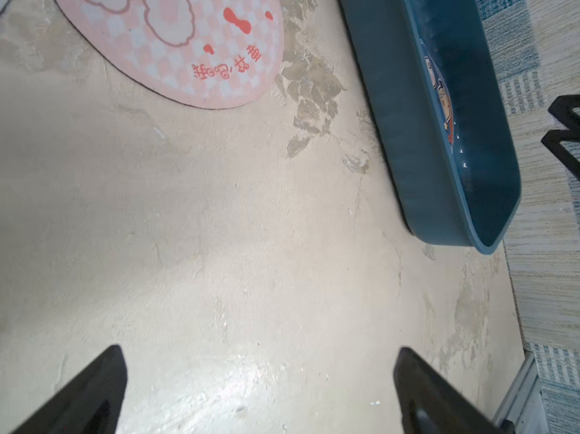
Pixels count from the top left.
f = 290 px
forward gap from the jaw tips along the approach axis to the doodle coaster at (179,15) ... 16 cm
the doodle coaster at (179,15) vertical misalignment, end effector frame ... up by 11 cm
the doodle coaster at (179,15) left or right of hand ... left
